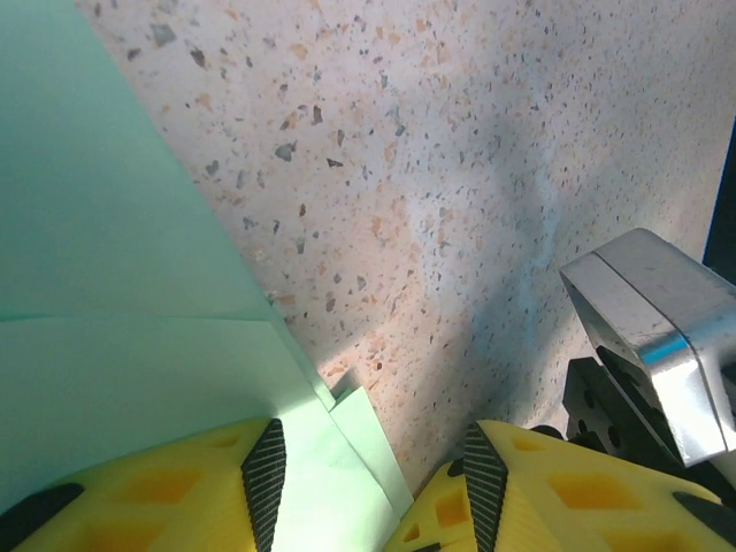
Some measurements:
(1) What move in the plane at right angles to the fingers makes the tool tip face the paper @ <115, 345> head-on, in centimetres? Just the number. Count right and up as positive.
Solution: (-4.1, 3.1)
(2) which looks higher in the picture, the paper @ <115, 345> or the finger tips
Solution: the paper @ <115, 345>
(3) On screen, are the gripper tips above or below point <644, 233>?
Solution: below
